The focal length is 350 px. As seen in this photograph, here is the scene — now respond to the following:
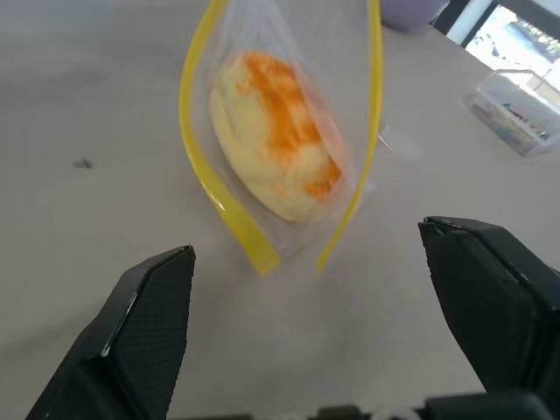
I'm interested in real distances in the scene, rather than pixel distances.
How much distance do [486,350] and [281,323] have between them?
0.312 feet

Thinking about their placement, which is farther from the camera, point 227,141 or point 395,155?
point 395,155

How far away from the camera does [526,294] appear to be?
60mm

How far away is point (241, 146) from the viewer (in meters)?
0.157

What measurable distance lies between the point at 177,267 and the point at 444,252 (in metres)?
0.069

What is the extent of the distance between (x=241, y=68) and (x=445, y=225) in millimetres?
118

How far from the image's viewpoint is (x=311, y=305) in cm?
16.5

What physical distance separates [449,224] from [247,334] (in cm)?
9.2

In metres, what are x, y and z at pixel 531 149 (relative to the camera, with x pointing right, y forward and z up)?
(0.271, 0.364, 0.064)

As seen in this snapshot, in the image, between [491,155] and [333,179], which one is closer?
[333,179]

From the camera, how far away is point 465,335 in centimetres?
7.9

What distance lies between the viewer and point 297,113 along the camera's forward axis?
15.6 cm

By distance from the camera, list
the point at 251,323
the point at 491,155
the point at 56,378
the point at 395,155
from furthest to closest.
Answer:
the point at 491,155
the point at 395,155
the point at 251,323
the point at 56,378

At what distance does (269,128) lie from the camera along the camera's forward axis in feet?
0.504

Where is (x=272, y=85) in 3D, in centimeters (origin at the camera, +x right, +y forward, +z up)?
(-0.2, 15.8, 5.7)

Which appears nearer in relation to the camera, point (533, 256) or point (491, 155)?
point (533, 256)

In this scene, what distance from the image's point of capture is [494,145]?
36.6 centimetres

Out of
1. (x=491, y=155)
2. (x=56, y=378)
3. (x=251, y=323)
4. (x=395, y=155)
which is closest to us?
(x=56, y=378)

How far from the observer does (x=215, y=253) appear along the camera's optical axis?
0.162m

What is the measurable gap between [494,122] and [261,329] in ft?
1.207

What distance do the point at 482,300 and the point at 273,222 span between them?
0.389 ft

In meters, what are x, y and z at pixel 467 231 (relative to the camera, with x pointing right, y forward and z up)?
(0.043, 0.078, -0.005)

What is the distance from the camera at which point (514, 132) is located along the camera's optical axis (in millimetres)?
368
